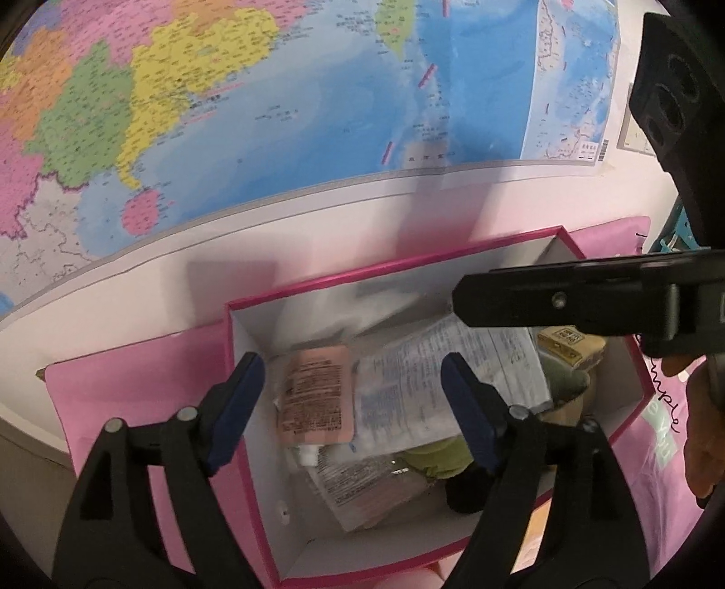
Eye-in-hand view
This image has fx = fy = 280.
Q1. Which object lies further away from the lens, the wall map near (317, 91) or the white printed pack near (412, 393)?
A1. the white printed pack

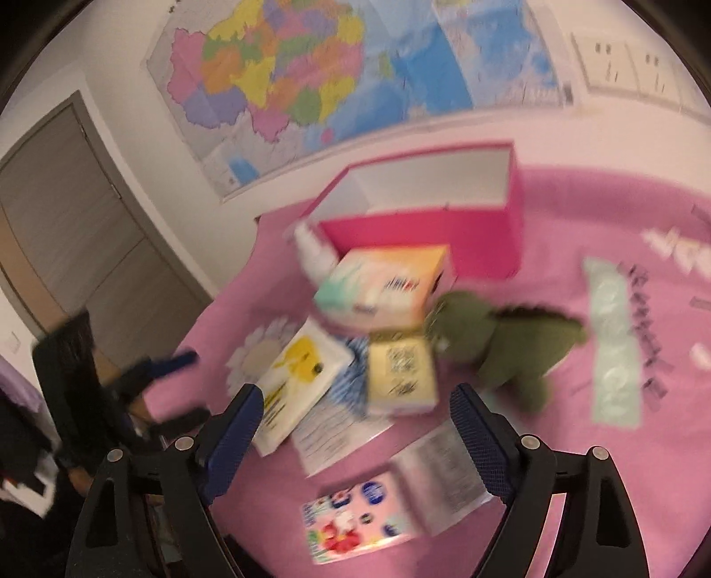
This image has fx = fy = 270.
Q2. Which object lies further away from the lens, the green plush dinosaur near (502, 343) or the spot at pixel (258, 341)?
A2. the spot at pixel (258, 341)

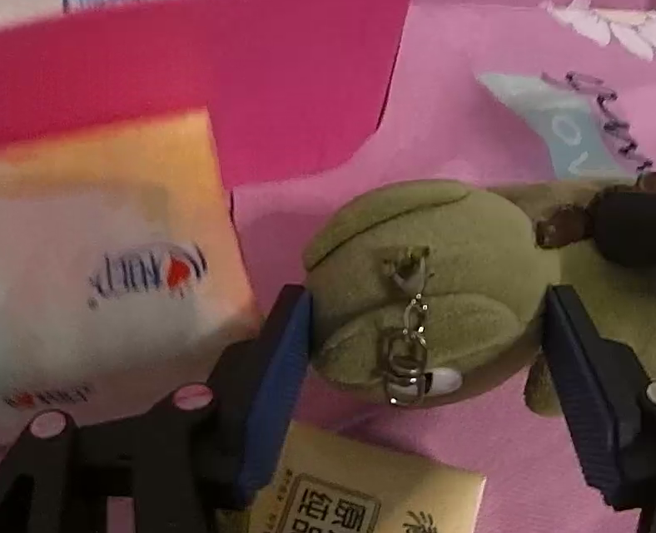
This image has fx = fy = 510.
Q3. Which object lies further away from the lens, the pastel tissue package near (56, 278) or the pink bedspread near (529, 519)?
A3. the pink bedspread

